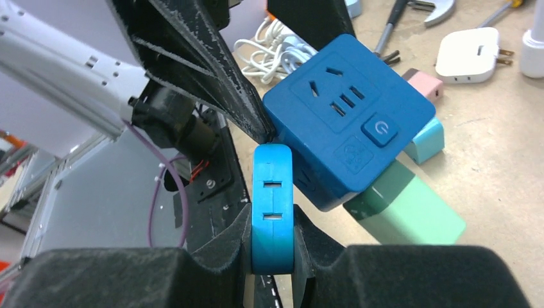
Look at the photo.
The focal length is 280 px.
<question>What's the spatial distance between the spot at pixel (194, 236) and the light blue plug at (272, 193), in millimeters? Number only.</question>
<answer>325</answer>
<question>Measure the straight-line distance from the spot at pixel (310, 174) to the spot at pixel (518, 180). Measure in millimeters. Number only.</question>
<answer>234</answer>
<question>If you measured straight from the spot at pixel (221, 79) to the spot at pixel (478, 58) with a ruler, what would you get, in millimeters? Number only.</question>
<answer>321</answer>
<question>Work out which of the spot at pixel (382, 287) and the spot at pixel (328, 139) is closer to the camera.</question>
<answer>spot at pixel (382, 287)</answer>
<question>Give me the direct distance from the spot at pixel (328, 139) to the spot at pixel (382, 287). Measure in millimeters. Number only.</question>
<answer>87</answer>
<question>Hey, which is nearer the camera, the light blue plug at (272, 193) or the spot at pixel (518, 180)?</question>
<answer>light blue plug at (272, 193)</answer>
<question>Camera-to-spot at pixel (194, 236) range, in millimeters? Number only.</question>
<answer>397</answer>
